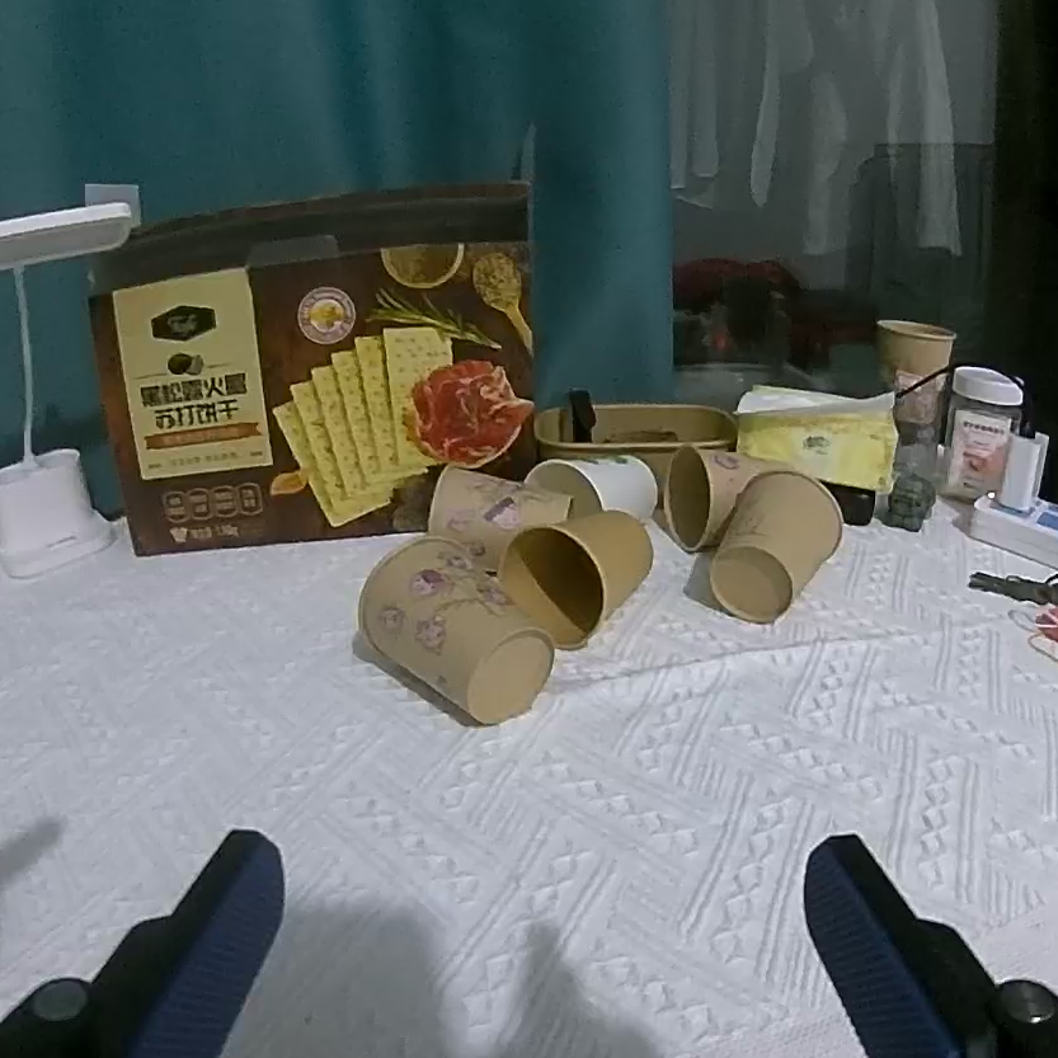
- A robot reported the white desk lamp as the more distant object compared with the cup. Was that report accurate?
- yes
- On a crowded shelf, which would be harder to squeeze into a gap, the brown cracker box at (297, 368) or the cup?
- the brown cracker box
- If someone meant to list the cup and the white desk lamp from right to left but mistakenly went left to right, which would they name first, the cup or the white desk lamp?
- the white desk lamp
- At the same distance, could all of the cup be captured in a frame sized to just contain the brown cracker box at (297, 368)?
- yes
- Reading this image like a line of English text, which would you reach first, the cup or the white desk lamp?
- the white desk lamp
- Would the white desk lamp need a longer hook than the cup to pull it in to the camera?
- yes
